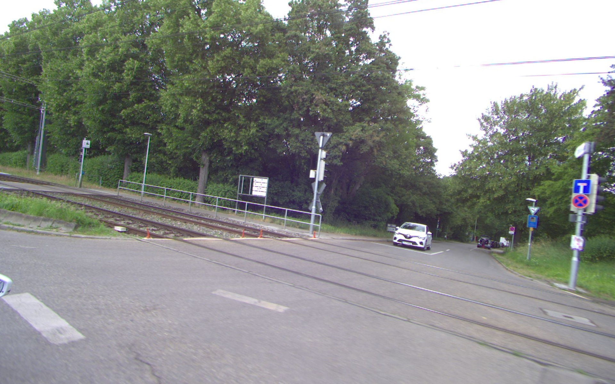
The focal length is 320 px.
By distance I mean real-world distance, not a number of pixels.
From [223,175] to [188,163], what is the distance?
4526 millimetres

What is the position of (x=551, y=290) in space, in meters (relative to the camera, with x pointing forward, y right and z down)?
(9.03, 6.93, 2.46)

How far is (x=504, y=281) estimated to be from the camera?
9.27m

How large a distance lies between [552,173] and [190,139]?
1321 inches

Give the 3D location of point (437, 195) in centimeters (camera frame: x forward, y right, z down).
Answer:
(4005, 1629, -68)

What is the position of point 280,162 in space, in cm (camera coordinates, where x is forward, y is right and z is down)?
(2262, -206, -265)

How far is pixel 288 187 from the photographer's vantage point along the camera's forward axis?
824 inches

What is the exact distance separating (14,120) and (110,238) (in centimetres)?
3290

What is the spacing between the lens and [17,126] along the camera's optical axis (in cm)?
2960

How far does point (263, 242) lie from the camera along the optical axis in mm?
9810

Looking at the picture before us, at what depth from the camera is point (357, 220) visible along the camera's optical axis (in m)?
29.2

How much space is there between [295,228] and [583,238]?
22000 mm

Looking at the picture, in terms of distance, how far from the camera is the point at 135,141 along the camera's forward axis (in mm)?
21986

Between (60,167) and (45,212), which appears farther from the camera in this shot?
(60,167)

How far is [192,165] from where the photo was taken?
2181cm

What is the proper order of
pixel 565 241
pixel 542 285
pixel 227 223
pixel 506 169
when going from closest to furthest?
pixel 542 285 < pixel 227 223 < pixel 565 241 < pixel 506 169

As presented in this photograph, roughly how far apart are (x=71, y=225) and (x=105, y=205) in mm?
8020

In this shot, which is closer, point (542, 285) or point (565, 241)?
point (542, 285)

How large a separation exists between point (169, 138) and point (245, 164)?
5.98 meters

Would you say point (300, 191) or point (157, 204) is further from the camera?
point (300, 191)

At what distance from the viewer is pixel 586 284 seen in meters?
10.1

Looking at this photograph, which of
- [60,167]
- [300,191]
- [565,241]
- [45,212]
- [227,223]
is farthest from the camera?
[60,167]

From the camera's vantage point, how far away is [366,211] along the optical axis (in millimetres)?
30084
